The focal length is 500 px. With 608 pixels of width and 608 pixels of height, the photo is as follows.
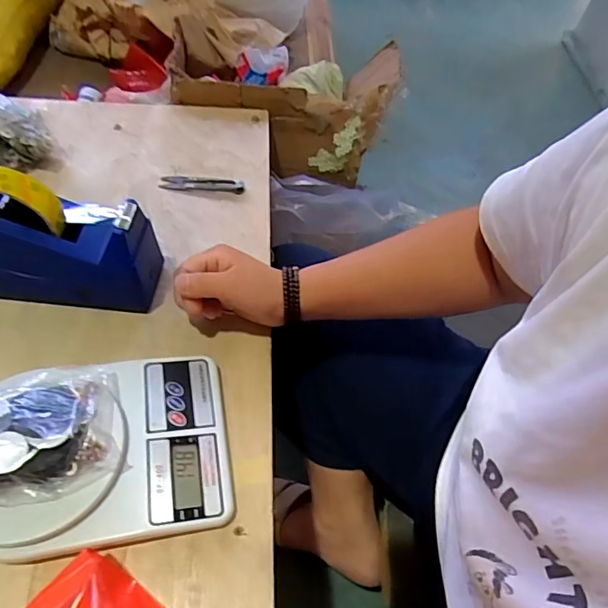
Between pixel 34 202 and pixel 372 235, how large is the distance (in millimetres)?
448

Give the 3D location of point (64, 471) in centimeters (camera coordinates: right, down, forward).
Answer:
(-17.3, 12.2, 35.5)

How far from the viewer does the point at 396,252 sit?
454 mm

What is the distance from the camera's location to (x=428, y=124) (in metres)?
1.40

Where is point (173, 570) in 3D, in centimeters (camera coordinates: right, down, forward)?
(-9.7, 19.9, 36.1)

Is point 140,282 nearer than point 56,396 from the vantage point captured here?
No

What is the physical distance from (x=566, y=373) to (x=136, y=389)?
32.8 cm

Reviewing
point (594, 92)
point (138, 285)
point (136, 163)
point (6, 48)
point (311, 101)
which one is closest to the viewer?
point (138, 285)

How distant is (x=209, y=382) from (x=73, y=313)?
15.9 centimetres

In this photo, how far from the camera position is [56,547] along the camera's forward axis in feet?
1.15

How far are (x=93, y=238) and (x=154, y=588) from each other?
28.7 cm

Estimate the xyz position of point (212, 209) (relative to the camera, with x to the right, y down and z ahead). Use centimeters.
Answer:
(-10.6, -10.8, 59.4)

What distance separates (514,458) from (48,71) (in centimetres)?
132.5

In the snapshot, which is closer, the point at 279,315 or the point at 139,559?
the point at 139,559

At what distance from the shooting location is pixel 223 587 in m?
0.36

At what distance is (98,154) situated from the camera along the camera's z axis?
64.0 centimetres

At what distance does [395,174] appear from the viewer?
124.7 centimetres

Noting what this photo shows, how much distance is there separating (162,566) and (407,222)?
0.54 meters

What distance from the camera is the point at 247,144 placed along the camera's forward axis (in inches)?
26.51

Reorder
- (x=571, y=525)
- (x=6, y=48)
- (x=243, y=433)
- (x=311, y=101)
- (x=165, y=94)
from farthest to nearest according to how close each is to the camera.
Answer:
(x=6, y=48) > (x=165, y=94) > (x=311, y=101) > (x=243, y=433) > (x=571, y=525)

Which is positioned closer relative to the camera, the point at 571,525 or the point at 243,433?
the point at 571,525

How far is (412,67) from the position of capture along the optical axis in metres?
1.49

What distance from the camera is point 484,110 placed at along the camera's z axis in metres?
1.51
